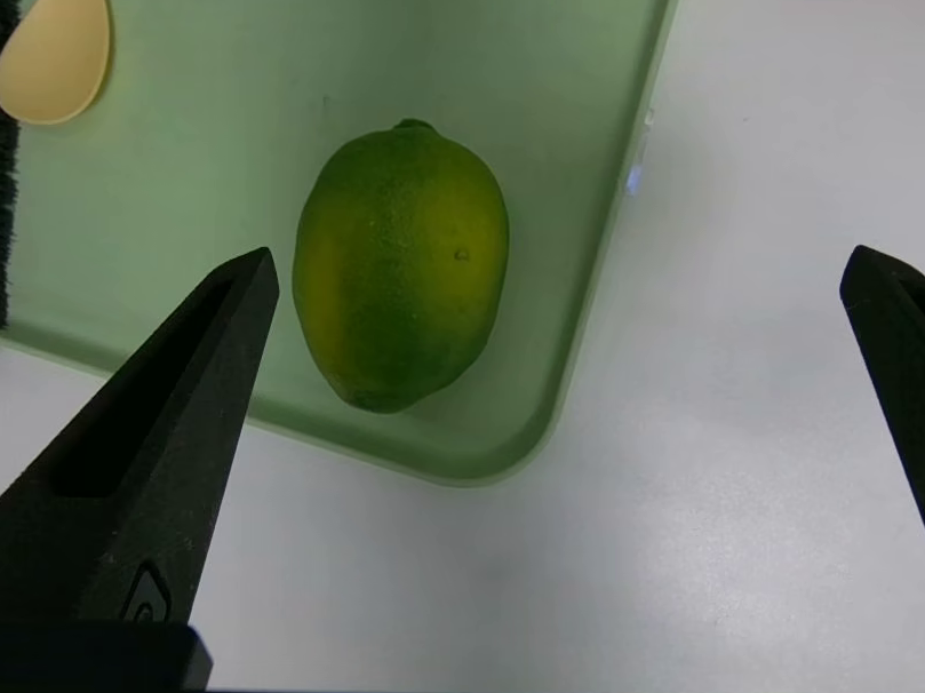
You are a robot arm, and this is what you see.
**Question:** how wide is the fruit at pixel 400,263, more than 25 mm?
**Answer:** Yes.

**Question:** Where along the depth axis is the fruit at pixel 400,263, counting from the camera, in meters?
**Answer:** Approximately 0.194 m.

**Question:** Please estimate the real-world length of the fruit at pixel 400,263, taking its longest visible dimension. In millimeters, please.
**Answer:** Approximately 85 mm.

